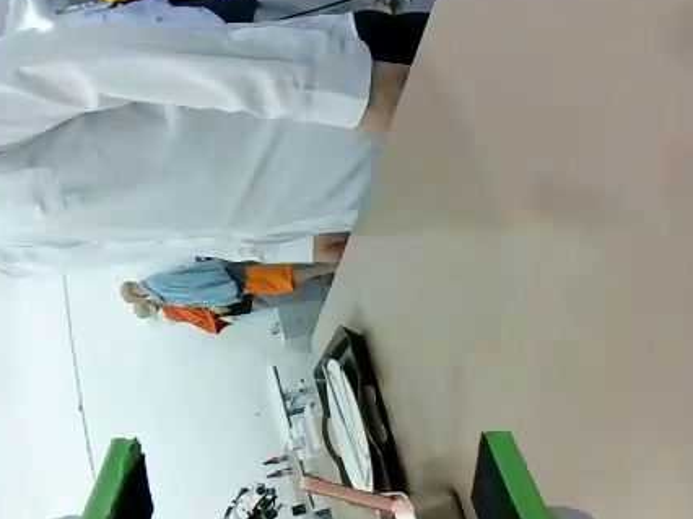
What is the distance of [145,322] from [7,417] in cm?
143.6

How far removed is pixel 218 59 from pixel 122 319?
14.963ft

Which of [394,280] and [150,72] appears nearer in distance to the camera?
[150,72]

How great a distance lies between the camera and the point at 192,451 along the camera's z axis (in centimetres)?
451.1

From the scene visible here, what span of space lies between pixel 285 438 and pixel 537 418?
180.04 inches

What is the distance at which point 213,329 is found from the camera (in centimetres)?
481.8

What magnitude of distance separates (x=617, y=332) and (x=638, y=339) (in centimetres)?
1.8

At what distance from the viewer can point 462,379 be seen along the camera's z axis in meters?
0.539

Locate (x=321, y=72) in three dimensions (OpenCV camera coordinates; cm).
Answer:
(-2.6, -20.0, 61.2)

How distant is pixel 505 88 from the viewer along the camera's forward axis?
0.378 metres

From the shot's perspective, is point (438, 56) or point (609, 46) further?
point (438, 56)

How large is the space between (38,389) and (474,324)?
15.492 feet

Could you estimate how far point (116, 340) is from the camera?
4655 millimetres

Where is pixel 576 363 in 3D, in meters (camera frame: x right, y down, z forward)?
(0.148, 0.065, 0.356)

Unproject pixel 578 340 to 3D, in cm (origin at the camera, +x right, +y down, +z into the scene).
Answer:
(14.7, 5.0, 35.2)

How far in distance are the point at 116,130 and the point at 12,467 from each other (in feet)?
14.611

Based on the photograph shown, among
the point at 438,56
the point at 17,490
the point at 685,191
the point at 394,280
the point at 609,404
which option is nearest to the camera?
the point at 685,191

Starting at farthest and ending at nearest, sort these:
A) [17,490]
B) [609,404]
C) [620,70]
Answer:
[17,490]
[609,404]
[620,70]

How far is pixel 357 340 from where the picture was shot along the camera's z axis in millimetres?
862

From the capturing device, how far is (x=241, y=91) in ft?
1.974

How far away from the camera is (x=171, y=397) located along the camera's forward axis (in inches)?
181.81

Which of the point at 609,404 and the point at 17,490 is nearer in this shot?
the point at 609,404

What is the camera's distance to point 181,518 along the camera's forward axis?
14.075ft
